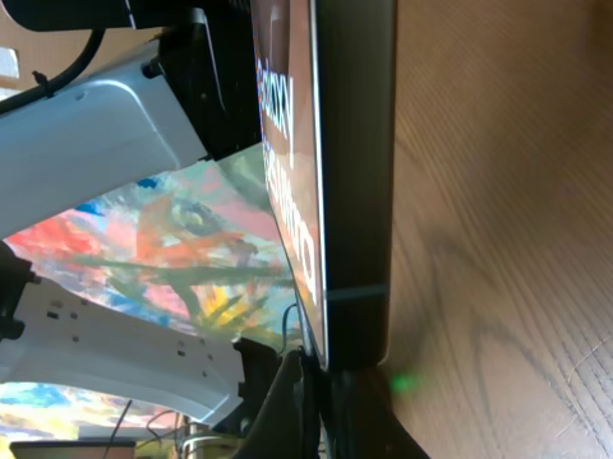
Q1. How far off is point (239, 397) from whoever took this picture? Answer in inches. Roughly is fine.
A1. around 15 in

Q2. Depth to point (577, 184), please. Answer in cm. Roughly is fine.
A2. around 26 cm

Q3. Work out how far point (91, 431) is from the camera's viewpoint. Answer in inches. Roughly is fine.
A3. around 70 in

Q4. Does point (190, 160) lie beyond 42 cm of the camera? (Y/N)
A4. N

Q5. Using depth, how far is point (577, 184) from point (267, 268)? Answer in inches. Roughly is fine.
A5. around 39 in

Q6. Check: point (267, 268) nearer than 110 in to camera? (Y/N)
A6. Y

